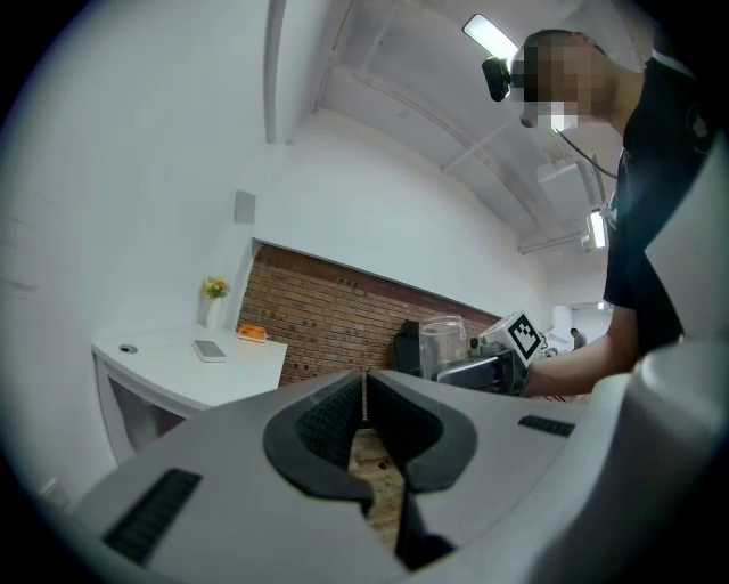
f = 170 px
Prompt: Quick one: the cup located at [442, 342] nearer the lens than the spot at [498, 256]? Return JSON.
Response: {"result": true}

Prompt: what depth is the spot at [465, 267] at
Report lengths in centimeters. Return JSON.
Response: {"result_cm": 176.2}

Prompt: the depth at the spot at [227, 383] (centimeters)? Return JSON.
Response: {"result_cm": 38.7}

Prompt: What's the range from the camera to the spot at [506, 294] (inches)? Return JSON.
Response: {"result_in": 83.1}

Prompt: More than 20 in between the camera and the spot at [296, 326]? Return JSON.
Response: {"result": true}

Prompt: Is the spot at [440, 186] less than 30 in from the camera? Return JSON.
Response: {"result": false}

